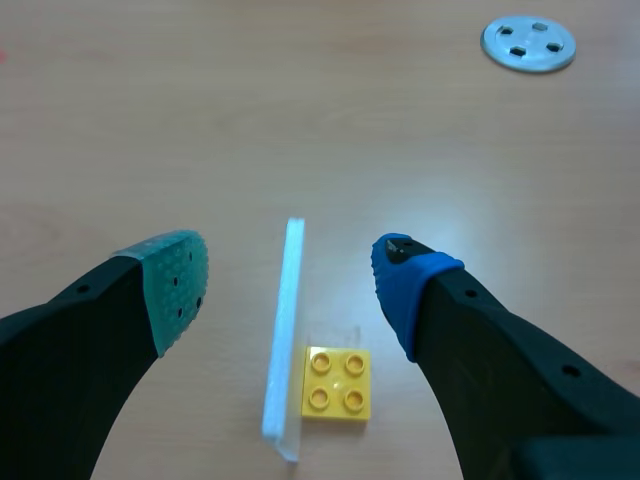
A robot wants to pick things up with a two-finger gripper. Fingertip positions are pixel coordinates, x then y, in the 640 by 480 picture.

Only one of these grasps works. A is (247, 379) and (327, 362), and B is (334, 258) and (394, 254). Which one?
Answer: A

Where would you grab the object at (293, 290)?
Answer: [[259, 307], [323, 303]]

